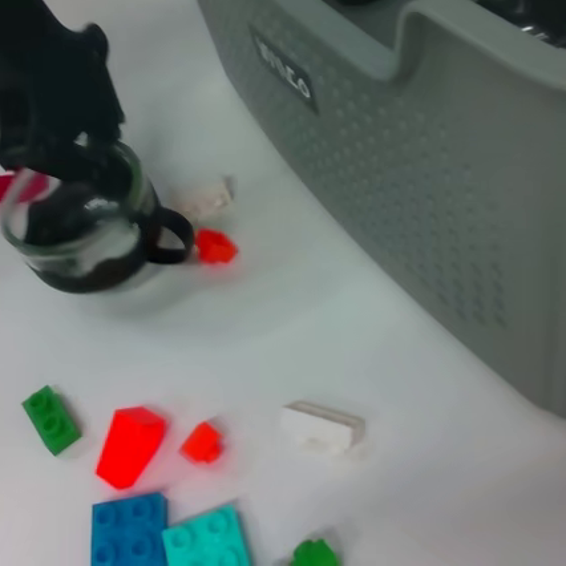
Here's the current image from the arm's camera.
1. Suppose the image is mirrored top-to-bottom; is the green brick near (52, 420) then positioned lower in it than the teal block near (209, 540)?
Yes.
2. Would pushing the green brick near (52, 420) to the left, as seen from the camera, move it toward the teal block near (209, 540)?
No.
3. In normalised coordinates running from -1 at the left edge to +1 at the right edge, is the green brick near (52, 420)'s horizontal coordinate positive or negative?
Negative.
